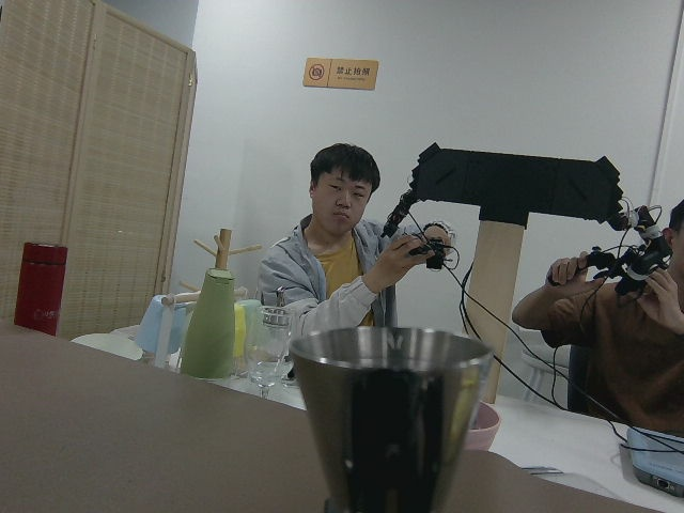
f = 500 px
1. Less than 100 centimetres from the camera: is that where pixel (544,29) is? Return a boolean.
false
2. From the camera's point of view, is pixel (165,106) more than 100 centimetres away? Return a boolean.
true
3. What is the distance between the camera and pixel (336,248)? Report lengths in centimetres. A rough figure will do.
146 centimetres
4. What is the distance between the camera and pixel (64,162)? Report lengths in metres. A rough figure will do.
1.54 metres
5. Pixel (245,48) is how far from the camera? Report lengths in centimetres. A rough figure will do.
278 centimetres
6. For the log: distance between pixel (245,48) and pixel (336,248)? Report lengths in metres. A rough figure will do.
1.82 metres
